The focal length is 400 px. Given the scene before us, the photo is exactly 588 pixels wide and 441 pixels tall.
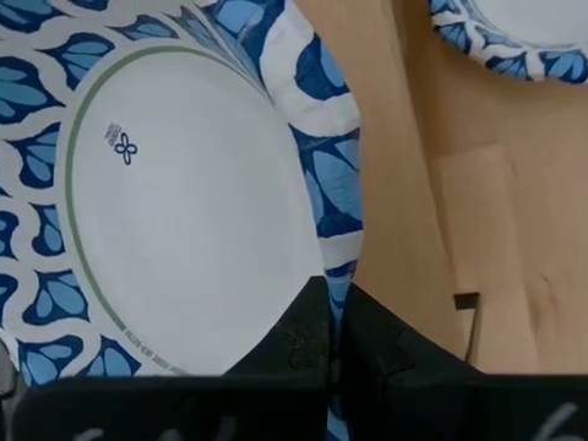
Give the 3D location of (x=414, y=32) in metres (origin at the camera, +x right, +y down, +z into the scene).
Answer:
(0.088, -0.136, 0.286)

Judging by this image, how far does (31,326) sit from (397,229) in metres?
0.153

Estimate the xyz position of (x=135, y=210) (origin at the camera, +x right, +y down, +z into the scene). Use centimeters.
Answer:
(-6.6, -0.4, 16.5)

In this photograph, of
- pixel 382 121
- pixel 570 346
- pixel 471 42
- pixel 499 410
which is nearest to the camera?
pixel 499 410

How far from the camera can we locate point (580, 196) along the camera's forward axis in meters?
0.248

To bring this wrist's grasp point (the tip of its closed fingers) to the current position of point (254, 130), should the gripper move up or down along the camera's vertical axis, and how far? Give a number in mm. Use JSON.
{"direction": "up", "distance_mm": 49}

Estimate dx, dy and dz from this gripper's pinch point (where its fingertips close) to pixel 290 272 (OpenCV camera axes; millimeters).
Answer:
(-12, -1, 27)

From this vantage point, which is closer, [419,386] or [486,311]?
[419,386]

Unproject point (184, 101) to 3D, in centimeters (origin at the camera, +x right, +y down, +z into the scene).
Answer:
(-3.8, -4.2, 14.0)

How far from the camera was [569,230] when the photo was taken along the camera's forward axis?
25.1 centimetres

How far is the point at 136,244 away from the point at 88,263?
0.081 ft

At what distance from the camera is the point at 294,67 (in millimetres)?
87

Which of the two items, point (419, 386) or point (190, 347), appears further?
point (190, 347)

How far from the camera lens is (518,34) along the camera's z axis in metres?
0.252

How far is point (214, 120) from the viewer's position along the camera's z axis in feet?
0.452

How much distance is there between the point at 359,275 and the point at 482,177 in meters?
0.164

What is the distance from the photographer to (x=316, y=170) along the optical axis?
0.087 metres

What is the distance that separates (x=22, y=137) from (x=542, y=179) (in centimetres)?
28.7

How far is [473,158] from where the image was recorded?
274mm

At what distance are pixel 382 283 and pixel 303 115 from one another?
0.286 ft

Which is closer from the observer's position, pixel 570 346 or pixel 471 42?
pixel 471 42

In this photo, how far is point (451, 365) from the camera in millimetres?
60

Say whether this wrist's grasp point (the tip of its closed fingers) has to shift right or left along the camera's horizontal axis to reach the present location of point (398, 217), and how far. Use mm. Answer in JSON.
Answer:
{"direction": "right", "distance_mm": 29}

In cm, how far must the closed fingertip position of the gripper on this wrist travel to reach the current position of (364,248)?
5.0

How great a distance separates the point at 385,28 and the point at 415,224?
2.97 inches

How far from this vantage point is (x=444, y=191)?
0.931 ft

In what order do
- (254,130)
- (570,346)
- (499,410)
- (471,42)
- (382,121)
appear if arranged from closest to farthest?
1. (499,410)
2. (254,130)
3. (382,121)
4. (471,42)
5. (570,346)
